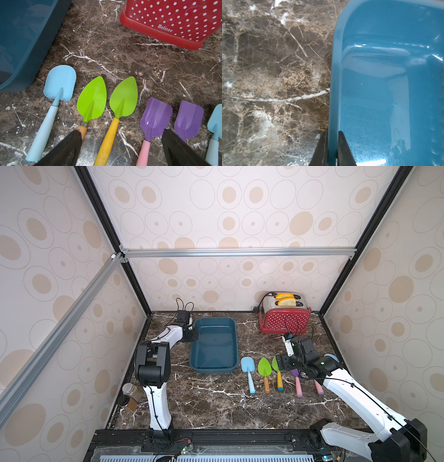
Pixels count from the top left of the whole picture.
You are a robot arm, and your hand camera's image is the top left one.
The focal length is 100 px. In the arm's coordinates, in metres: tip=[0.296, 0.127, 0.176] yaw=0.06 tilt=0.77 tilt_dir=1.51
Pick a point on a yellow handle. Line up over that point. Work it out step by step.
Yellow handle: pixel (108, 141)
Where the gripper would land: (115, 120)
Offset right in the image ≈ -0.013 m
Offset up in the image ≈ -0.040 m
Image right, in the arm's axes = (cos(yaw), sin(yaw)) = (cos(0.06), sin(0.06)) = (0.998, 0.060)
Image up, in the arm's axes = (-sin(yaw), cos(yaw)) = (-0.060, 0.998)
Move = offset right * image right + offset up * image up = -0.013 * (0.998, 0.060) + (-0.040) * (-0.060, 0.998) = (-0.011, -0.041) m
Target = tip + move = (0.296, 0.127) + (-0.011, -0.041) = (0.285, 0.086) m
Length of the move = sqrt((-0.011)^2 + (-0.041)^2) = 0.042 m
Lined up before moving (within 0.02 m)? 0.042 >= 0.02, so no
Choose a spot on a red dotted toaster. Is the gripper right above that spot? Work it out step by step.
Red dotted toaster: pixel (178, 16)
Where the gripper would land: (115, 120)
Offset right in the image ≈ 0.147 m
Offset up in the image ≈ 0.234 m
Image right, in the arm's axes = (cos(yaw), sin(yaw)) = (cos(0.06), sin(0.06)) = (0.998, 0.060)
Image up, in the arm's axes = (-sin(yaw), cos(yaw)) = (-0.060, 0.998)
Move = offset right * image right + offset up * image up = 0.147 * (0.998, 0.060) + 0.234 * (-0.060, 0.998) = (0.133, 0.242) m
Target = tip + move = (0.296, 0.127) + (0.133, 0.242) = (0.429, 0.369) m
Length of the move = sqrt(0.133^2 + 0.242^2) = 0.276 m
Lined up (within 0.02 m)? 0.276 >= 0.02, so no
